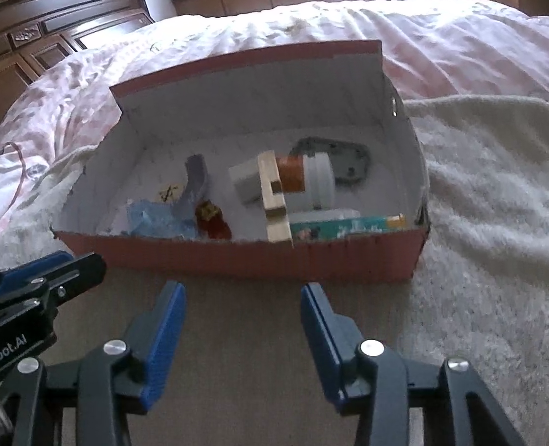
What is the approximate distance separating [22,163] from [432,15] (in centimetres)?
85.2

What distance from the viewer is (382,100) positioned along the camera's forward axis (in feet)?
0.803

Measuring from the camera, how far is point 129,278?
21.8 cm

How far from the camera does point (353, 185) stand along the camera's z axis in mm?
229

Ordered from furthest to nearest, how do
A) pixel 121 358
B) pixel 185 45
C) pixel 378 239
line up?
pixel 185 45
pixel 378 239
pixel 121 358

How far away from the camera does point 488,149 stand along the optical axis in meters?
0.224

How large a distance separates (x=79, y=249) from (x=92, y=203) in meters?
0.056

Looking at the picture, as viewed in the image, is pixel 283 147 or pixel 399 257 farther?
pixel 283 147

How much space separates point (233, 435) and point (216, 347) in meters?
0.057

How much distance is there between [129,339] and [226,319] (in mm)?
111

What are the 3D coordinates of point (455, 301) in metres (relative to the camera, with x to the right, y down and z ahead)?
(0.113, 0.048, 0.158)

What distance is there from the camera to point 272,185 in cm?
17.0

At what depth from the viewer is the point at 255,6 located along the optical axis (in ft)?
6.133

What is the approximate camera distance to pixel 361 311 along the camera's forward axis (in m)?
0.170

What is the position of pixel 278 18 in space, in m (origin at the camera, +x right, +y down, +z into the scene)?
(0.019, -0.418, 0.520)

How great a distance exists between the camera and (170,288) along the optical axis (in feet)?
0.349

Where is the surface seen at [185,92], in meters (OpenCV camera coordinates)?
(-0.086, -0.128, 0.268)

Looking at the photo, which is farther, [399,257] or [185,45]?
[185,45]

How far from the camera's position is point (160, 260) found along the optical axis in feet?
0.639

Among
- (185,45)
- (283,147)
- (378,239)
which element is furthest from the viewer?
(185,45)

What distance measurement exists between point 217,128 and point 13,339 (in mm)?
273

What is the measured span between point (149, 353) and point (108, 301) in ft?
0.554

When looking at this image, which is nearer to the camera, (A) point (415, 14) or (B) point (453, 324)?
(B) point (453, 324)
